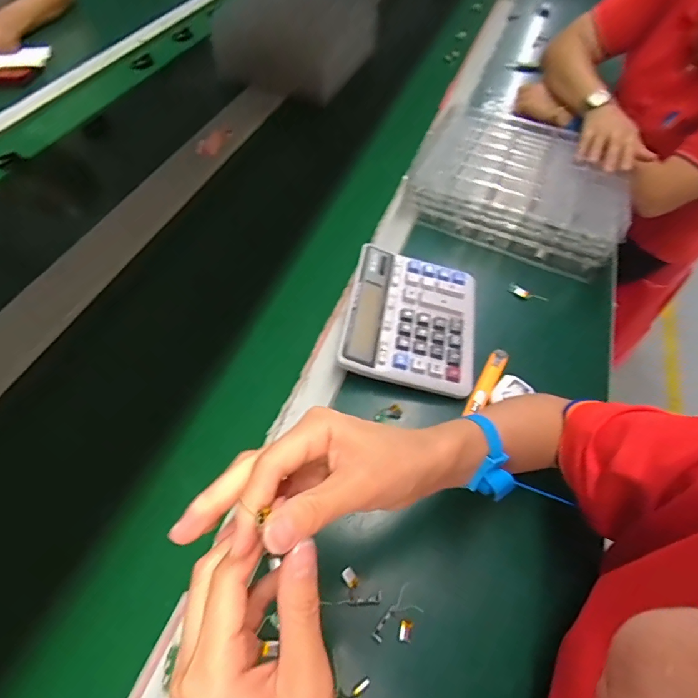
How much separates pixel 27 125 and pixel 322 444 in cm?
103.9

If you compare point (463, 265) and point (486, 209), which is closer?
point (486, 209)

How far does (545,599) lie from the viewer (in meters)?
0.372

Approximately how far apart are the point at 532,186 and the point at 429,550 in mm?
487

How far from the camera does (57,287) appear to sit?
57.1cm

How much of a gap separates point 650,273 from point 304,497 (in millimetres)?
1074

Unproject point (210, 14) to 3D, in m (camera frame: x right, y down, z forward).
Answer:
(-0.323, -0.782, 0.996)

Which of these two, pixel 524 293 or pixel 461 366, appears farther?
pixel 524 293

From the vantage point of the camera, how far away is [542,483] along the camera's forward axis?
0.401 m

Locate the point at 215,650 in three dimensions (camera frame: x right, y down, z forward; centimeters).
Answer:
(-5.6, 12.6, 17.8)

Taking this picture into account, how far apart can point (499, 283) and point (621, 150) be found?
246 mm

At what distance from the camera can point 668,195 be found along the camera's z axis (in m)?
0.673

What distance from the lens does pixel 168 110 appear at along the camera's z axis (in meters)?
0.930

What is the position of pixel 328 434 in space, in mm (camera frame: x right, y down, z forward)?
(-11, 48, 238)

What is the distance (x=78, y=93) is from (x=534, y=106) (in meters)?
0.949

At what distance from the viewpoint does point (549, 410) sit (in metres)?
0.387

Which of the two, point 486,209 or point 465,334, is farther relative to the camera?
point 486,209

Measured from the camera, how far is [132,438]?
2.090 feet

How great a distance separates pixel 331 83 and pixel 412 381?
61.9cm

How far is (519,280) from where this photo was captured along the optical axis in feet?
2.089

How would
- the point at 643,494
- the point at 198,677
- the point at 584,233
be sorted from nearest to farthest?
1. the point at 198,677
2. the point at 643,494
3. the point at 584,233

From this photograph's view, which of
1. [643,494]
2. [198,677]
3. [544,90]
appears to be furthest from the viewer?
[544,90]

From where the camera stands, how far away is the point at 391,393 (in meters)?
0.505
